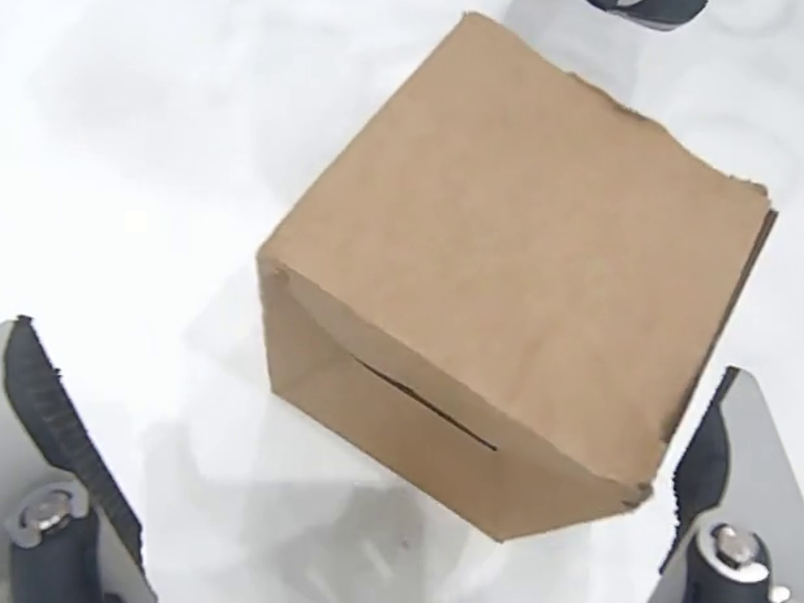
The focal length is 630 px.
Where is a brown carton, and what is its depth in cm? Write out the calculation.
Location: (498, 294)
Edge pixels: (321, 173), (686, 399)
Apparent size = sqrt((686 - 321)**2 + (399 - 173)**2) = 429 px
Physical size ~ 8.0 cm
Distance from the camera = focal length * physical size / apparent size = 630 * 8.0 / 429 = 11.7 cm
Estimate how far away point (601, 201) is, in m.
0.13
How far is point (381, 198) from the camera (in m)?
0.12
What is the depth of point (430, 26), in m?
0.24
